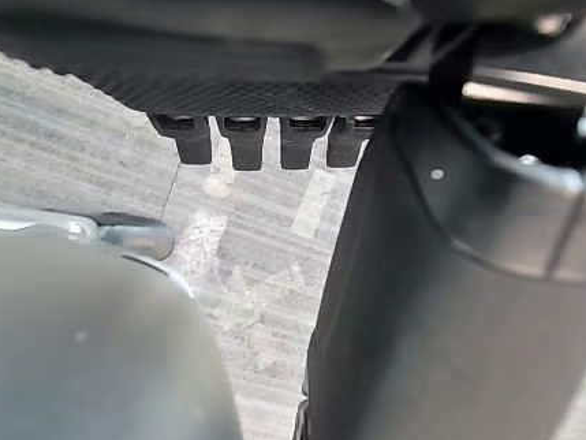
### Along the viewing direction, how far away is the surface at 374,181, in centimetres? Format: JSON
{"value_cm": 6.3}

### How do the surface at 303,181 and the surface at 53,362 compare, which is closer to the camera? Format: JSON
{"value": "surface at 53,362"}

### How far away does the surface at 245,246 sit from the point where this was shot, in centimetres? Format: JSON
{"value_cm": 69.0}

